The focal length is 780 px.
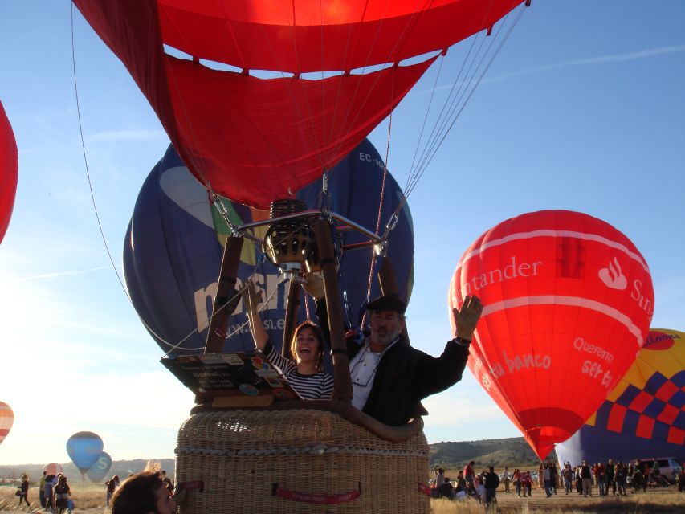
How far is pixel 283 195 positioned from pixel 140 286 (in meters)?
7.79

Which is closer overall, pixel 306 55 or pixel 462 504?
pixel 306 55

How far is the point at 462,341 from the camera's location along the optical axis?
2719 millimetres

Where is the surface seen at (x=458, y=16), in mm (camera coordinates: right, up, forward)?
(698, 1441, 4660)

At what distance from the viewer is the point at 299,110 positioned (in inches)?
175

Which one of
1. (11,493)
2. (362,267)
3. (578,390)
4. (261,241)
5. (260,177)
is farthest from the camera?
(11,493)

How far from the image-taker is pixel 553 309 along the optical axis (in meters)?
12.5

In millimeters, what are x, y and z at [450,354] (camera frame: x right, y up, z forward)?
(378, -340, 2709)

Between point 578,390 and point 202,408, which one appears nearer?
point 202,408

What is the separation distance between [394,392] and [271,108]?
85.4 inches

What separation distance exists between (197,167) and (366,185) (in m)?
7.50

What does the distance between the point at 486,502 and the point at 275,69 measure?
11.3 metres

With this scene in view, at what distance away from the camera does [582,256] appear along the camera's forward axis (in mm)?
12516

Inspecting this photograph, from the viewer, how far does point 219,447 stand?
251 centimetres

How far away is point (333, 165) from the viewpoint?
4582 millimetres

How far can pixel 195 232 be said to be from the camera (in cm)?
1114

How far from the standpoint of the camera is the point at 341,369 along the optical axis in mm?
2553

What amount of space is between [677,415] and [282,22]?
15.9m

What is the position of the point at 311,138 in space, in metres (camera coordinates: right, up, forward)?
(-0.18, 0.68, 4.47)

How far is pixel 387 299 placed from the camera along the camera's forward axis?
3098mm

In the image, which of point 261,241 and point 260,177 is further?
point 260,177

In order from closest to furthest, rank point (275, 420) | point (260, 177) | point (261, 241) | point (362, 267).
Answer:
point (275, 420), point (261, 241), point (260, 177), point (362, 267)

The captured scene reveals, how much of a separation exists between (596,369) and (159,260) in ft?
23.7
